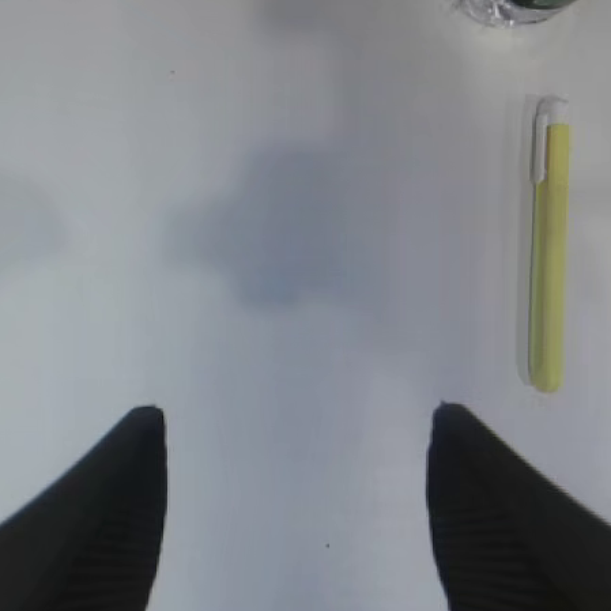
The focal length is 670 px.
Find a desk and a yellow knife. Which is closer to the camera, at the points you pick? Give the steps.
Desk: pixel (56, 177), depth ≈ 25.0 cm
Yellow knife: pixel (547, 245), depth ≈ 29.6 cm
Depths: 25.0 < 29.6
Closer: desk
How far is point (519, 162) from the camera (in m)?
0.301
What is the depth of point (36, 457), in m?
0.245
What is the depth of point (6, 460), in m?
0.243
